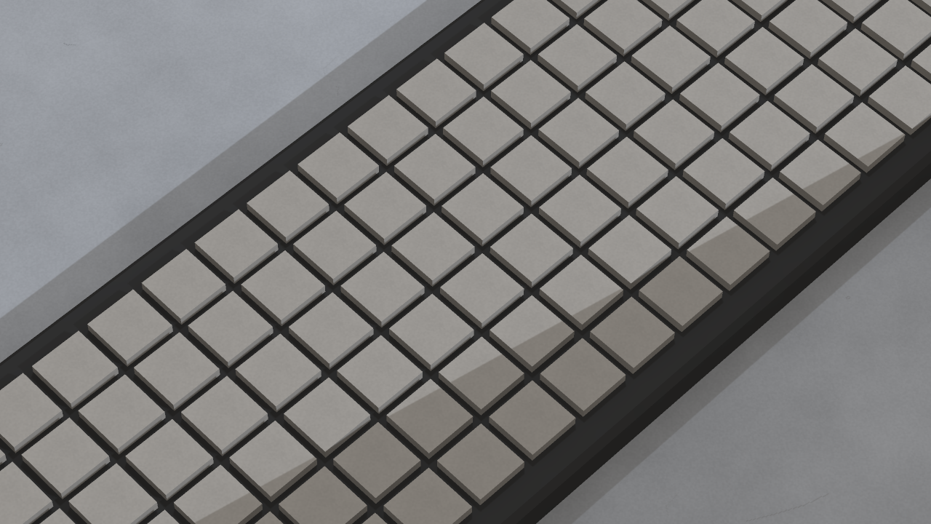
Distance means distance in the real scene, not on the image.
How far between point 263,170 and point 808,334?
0.158 meters

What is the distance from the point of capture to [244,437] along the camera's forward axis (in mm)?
696

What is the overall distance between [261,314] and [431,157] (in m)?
0.068

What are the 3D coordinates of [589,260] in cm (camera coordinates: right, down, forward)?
(3.4, -0.1, 72.9)

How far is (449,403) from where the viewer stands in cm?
69.9

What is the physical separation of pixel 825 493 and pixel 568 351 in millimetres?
77

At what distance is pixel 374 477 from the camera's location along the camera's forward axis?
0.686 metres

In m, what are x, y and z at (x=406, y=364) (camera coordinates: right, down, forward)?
(-0.016, 0.027, 0.706)

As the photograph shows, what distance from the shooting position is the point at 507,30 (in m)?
0.770

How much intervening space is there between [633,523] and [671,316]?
2.27 inches

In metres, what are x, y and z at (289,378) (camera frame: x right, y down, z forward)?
(-0.046, 0.031, 0.703)

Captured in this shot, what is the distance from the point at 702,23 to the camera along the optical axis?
0.772 m

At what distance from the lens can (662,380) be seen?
2.320 ft

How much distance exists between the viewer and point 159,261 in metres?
0.727

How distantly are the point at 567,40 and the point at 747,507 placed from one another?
0.151 m

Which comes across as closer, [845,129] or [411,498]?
[411,498]

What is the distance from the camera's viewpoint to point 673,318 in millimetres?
715

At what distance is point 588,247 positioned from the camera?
73.1cm

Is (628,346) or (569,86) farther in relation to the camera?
(569,86)

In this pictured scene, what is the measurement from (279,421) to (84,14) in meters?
0.162
